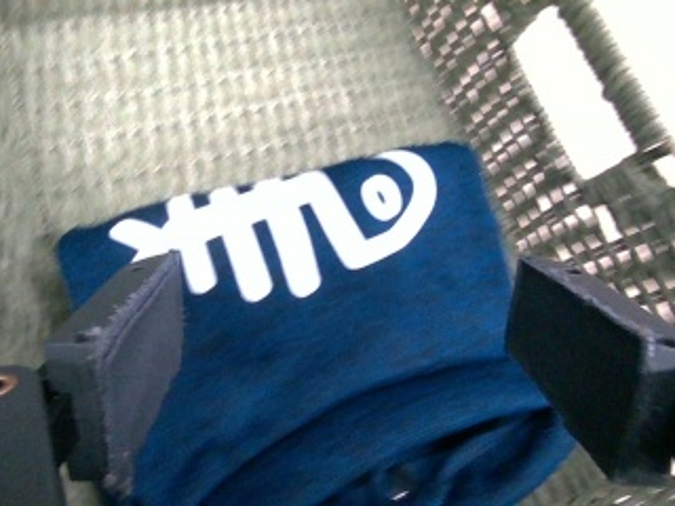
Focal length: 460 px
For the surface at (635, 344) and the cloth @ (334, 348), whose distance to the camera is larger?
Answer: The cloth @ (334, 348)
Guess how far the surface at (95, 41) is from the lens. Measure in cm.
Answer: 26.3 centimetres
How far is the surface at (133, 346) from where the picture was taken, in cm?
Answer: 7.3 centimetres
